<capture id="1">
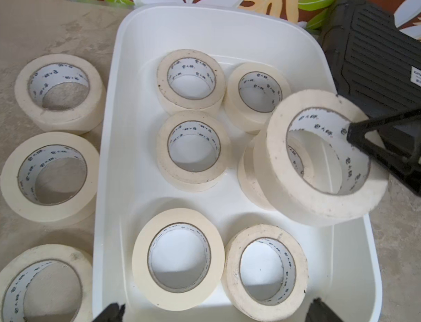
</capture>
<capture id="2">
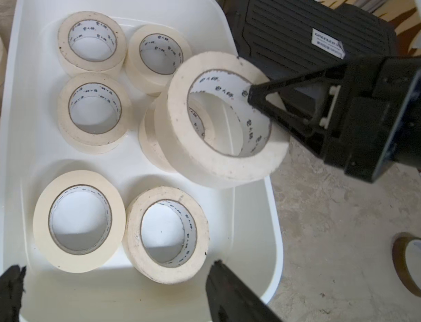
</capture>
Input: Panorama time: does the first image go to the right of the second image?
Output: No
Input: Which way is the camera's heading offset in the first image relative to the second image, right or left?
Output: Left
